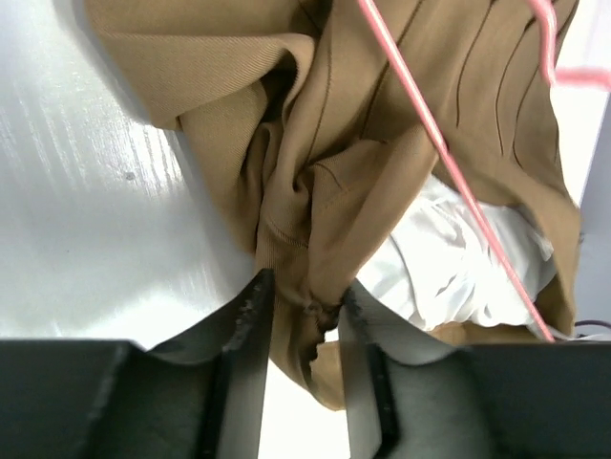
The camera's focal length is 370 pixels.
Question: Which is farther away in this picture, the spot at pixel column 22, row 16 or the spot at pixel column 111, row 136?
Answer: the spot at pixel column 111, row 136

Question: What's the spatial distance between the spot at pixel column 111, row 136 and the spot at pixel column 473, row 247?
Answer: 18.5 centimetres

Question: how far between the spot at pixel column 22, row 16 and the spot at pixel column 319, row 91
Answer: 8.7 centimetres

Question: Depth check: which is nearer the camera, the spot at pixel column 326, row 279 or the spot at pixel column 473, row 247?
Answer: the spot at pixel column 326, row 279

Question: between the spot at pixel column 595, row 208 and the spot at pixel column 80, row 169 which is further from camera
Answer: the spot at pixel column 595, row 208

Question: What is the distance between the camera and the spot at pixel column 319, row 91?
Answer: 13.3 centimetres

